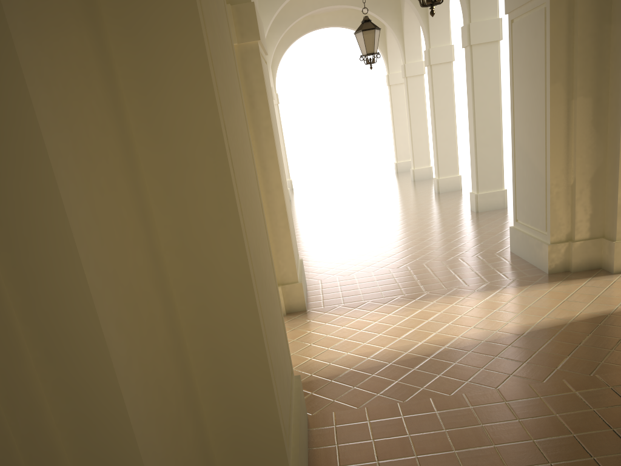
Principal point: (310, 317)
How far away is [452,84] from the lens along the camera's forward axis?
49.5 ft

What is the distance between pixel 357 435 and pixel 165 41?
10.5ft

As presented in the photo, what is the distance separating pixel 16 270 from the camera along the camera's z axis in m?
1.93

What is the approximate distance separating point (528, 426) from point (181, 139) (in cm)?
335

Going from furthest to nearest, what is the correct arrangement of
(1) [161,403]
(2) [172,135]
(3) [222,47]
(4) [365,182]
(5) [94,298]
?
1. (4) [365,182]
2. (3) [222,47]
3. (2) [172,135]
4. (1) [161,403]
5. (5) [94,298]

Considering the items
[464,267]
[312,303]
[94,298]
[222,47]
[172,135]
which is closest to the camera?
[94,298]

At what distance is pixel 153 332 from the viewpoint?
2.56 metres

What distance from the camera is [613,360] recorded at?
5.01 meters

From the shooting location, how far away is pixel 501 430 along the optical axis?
424 centimetres

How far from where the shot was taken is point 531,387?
4.78 metres

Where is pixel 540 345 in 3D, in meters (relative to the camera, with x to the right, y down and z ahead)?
(2.40, 0.29, 5.53)

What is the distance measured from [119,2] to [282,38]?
2141 cm

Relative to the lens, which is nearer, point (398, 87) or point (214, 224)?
point (214, 224)

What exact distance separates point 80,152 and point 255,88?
526 centimetres

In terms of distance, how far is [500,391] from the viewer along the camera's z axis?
480cm

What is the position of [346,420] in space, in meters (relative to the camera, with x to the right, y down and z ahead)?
(0.32, 0.91, 4.74)

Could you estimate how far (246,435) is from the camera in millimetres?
3321

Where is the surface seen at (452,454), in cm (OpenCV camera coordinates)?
(108, 104, 404)

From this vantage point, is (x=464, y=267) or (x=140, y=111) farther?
(x=464, y=267)

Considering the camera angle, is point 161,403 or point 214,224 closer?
point 161,403

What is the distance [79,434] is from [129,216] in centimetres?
100

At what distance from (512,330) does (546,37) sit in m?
3.85

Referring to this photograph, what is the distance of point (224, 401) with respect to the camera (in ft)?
10.6
